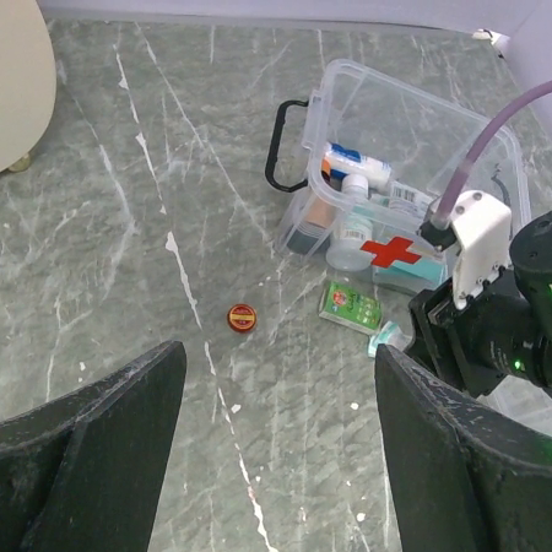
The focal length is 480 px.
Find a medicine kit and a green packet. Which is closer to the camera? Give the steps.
Medicine kit: at (385, 144), depth ≈ 53.4 cm
Green packet: at (344, 306), depth ≈ 46.3 cm
Comparison: 46.3 < 53.4
Closer to the camera: green packet
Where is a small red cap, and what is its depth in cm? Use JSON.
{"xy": [241, 313], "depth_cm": 44.0}
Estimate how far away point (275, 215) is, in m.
0.50
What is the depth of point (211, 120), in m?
0.52
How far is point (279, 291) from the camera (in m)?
0.47
